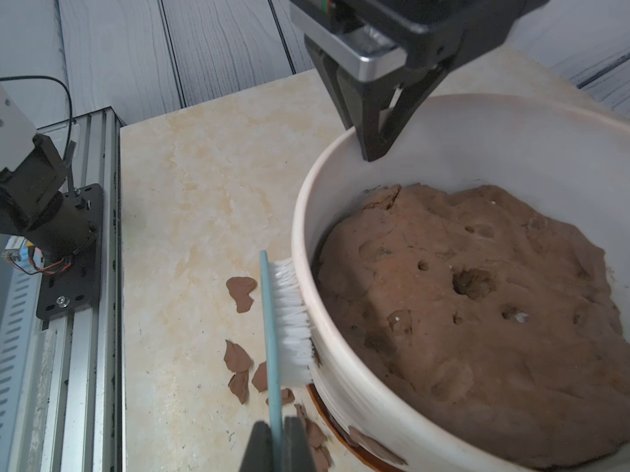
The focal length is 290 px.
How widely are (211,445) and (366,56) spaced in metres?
0.282

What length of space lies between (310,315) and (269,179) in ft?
1.031

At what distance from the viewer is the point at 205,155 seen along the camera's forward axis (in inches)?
17.46

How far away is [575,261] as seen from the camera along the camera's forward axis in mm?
199

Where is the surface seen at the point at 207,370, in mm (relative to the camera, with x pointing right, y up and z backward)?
(-107, -124, -266)

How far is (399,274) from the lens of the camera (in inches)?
7.34

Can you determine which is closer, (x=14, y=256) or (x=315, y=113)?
(x=14, y=256)

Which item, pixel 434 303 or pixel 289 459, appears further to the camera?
pixel 434 303

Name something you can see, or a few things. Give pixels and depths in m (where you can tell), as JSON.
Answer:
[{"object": "ceramic pot", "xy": [302, 235], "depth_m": 0.139}, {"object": "brush", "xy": [291, 321]}]

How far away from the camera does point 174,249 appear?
0.344 metres

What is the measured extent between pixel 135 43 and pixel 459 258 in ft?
2.098

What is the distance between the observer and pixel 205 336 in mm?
285

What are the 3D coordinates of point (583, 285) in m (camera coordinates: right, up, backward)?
(0.149, -0.027, -0.189)

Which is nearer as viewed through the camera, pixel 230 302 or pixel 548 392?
pixel 548 392

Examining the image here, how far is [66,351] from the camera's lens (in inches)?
10.74

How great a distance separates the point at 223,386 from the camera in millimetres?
259

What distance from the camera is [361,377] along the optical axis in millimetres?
104

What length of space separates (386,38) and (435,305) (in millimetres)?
126
